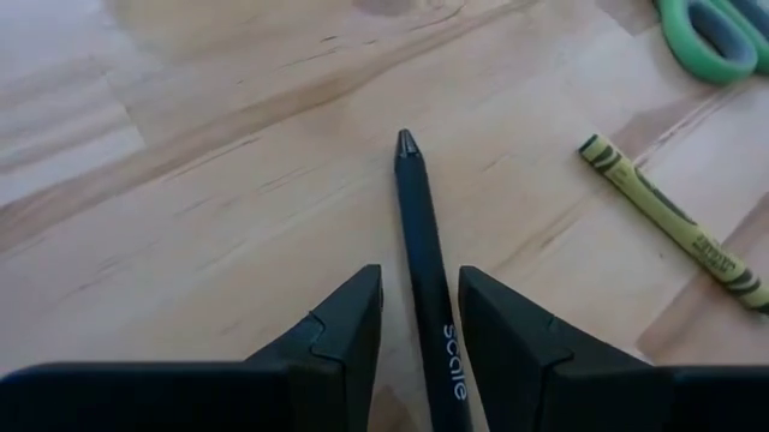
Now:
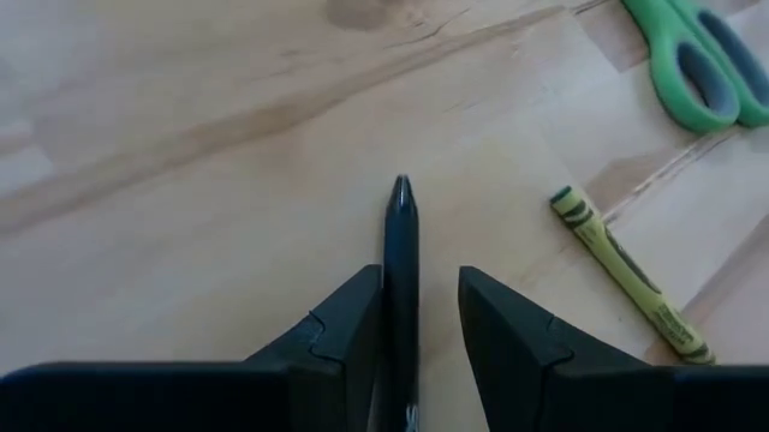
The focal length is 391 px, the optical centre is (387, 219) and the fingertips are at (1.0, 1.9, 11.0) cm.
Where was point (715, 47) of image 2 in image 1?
[725, 4]
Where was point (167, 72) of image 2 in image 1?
[229, 59]
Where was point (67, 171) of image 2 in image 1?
[157, 143]
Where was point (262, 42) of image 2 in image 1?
[304, 31]
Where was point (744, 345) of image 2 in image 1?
out of view
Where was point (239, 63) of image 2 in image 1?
[287, 49]
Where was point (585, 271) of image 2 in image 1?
[621, 211]
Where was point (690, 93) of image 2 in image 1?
[704, 47]
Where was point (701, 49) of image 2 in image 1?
[711, 7]
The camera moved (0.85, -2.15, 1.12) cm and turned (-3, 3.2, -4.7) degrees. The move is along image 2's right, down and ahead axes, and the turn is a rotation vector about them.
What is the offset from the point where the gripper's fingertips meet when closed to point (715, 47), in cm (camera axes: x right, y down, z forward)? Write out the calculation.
In image 1: (725, 4)
Lens distortion: small
With the camera's turn undone = (725, 4) rotated by (3, -3.2, 4.7) degrees = (714, 15)
Disparity in y = 15 - 47 = -32 px
Pixels from centre = 15 - 219 = -204 px
Depth = (focal length × move down - pixels from centre × move ahead) / disparity = (391 × (-2.15) - (-204) × 1.12) / (-32) = (-840.65 - (-228.48)) / (-32) = -612.17 / (-32) = 19.1 cm
Right of the camera ≈ 16.3 cm
Down from the camera ≈ -8.6 cm
From the fingertips = (right, down, depth) - fingertips = (16.3, -8.6, 19.1) - (1.0, 1.9, 11.0) = (15.3, -10.5, 8.1) cm
Would closing now pinch that exact spot? no
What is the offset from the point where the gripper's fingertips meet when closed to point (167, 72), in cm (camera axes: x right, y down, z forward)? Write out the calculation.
In image 1: (229, 59)
Lens distortion: small
With the camera's turn undone = (229, 59) rotated by (3, -3.2, 4.7) degrees = (214, 16)
Disparity in y = 16 - 72 = -56 px
Pixels from centre = 16 - 219 = -203 px
Depth = (focal length × move down - pixels from centre × move ahead) / disparity = (391 × (-2.15) - (-203) × 1.12) / (-56) = (-840.65 - (-227.36)) / (-56) = -613.29 / (-56) = 11.0 cm
Right of the camera = (x - centre x) × depth / focal length = (167 - 387) × 11.0 / 391 = -6.2 cm
Down from the camera = (y - centre y) × depth / focal length = (72 - 219) × 11.0 / 391 = -4.1 cm
From the fingertips = (right, down, depth) - fingertips = (-6.2, -4.1, 11.0) - (1.0, 1.9, 11.0) = (-7.2, -6.0, 0.0) cm
Would closing now pinch that exact spot? no
